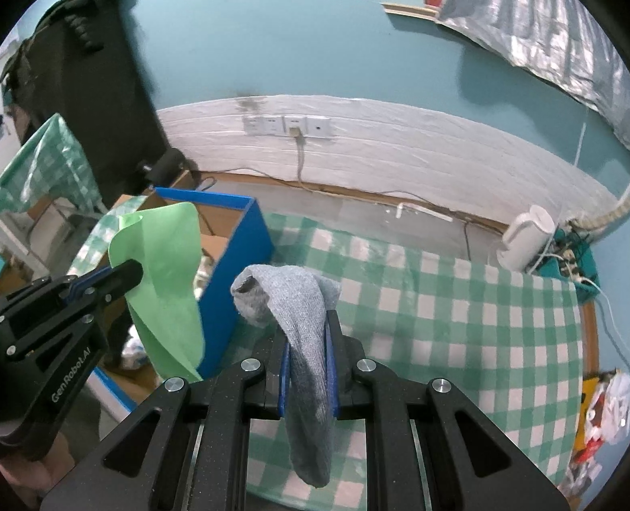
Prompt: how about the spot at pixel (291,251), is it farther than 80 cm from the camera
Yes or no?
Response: No.

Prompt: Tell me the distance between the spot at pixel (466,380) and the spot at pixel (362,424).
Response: 16.2 cm.

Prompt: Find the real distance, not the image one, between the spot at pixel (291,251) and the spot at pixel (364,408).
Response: 33.2 cm.

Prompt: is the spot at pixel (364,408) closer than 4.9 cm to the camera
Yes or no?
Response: No.

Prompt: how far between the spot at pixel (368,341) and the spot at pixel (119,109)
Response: 119.6 cm.

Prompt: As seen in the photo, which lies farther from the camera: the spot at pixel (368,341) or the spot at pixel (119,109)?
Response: The spot at pixel (119,109).

